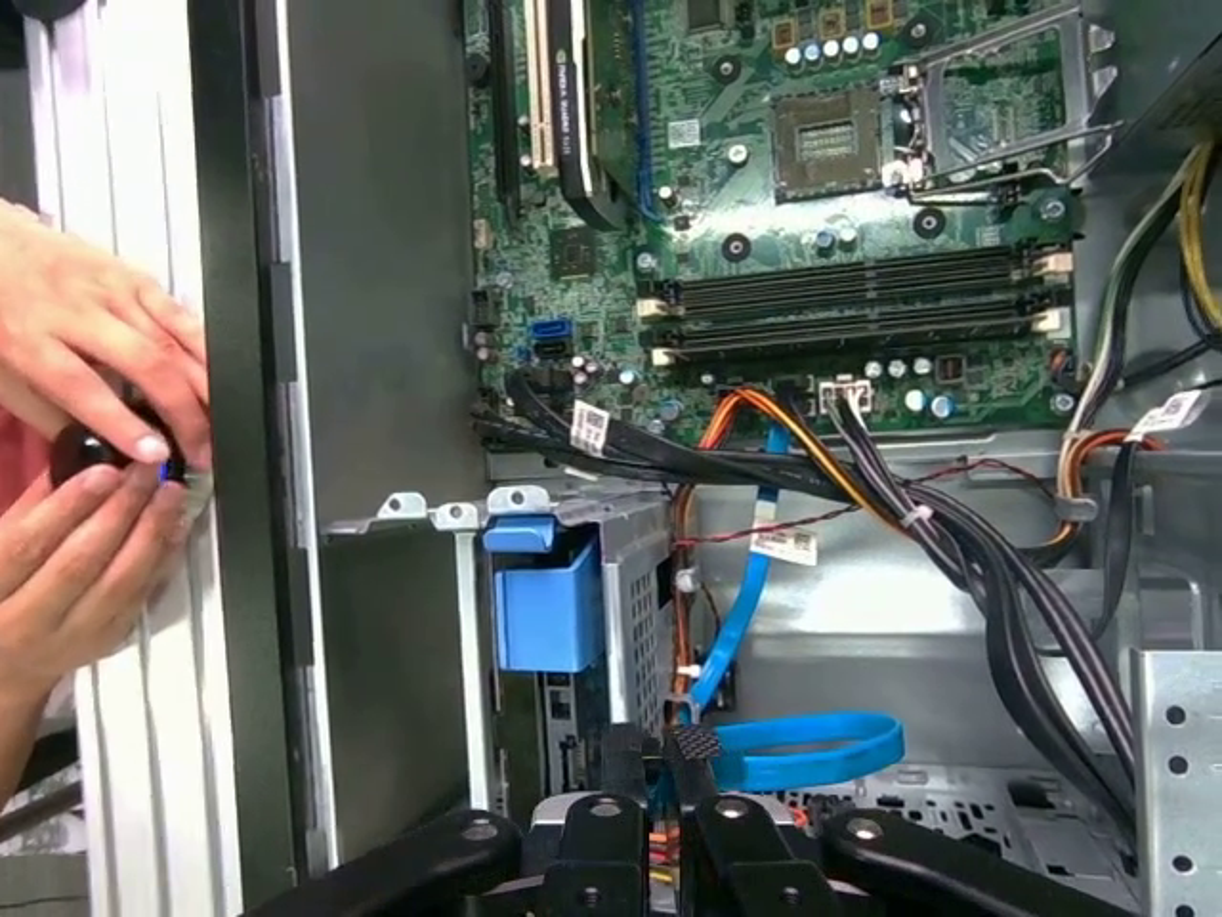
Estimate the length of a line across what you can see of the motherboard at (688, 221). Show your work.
Real size ≈ 24.9 cm
Edges: (474, 221), (1081, 221)
Apparent size = 1081 - 474 = 607 px
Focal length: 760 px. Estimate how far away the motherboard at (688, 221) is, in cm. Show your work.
Depth = focal length × real size / apparent size = 760 × 24.9 / 607 = 31.2 cm
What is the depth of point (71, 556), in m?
0.368
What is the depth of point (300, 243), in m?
0.203
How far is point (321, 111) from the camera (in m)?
0.219
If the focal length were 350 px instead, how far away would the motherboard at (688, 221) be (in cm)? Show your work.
Depth = focal length × real size / apparent size = 350 × 24.9 / 607 = 14.4 cm
